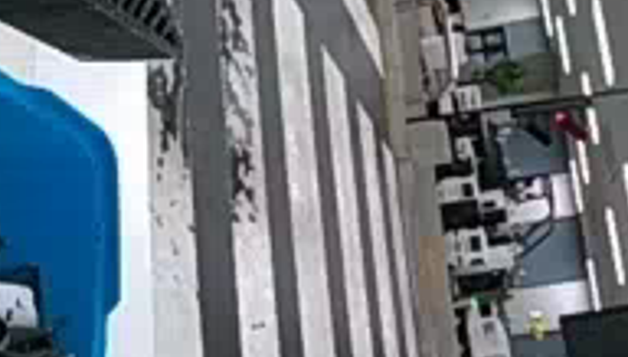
**Does the camera see the spot at x=495, y=224 from a shorter distance than the spot at x=417, y=306?
A. Yes
B. No**
B

**How far back from the lens is the spot at x=371, y=90?
A. 6.51 meters
B. 10.83 meters**
A

**What's the distance from my viewpoint to the spot at x=420, y=67?
A. 14.29 meters
B. 7.97 meters**
B

**Taking 2 meters as the threshold, is the spot at x=328, y=73 beyond it from the camera?
A. Yes
B. No**
A

**Compute the depth of the spot at x=596, y=214 in camera coordinates.
A. 7.67 meters
B. 3.99 meters**
A

**From the camera, how far is the spot at x=214, y=171?
A. 2.84 meters
B. 5.68 meters
C. 11.33 meters**
A

